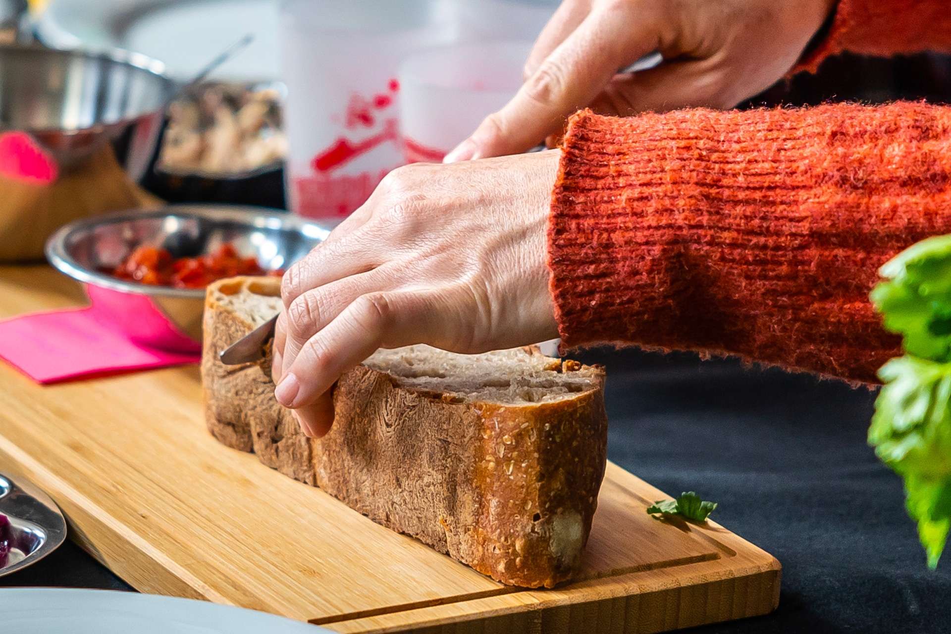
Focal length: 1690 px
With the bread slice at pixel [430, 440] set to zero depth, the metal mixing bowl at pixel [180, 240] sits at 32.0 cm.
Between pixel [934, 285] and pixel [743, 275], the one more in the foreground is pixel [934, 285].
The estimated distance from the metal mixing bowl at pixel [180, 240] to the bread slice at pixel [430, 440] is 37.8 cm.
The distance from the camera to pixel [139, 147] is 115.6 cm.
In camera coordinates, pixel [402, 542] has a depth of 78.5 cm.
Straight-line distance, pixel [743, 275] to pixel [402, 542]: 20.2 cm.
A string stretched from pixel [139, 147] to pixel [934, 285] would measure 69.8 cm.
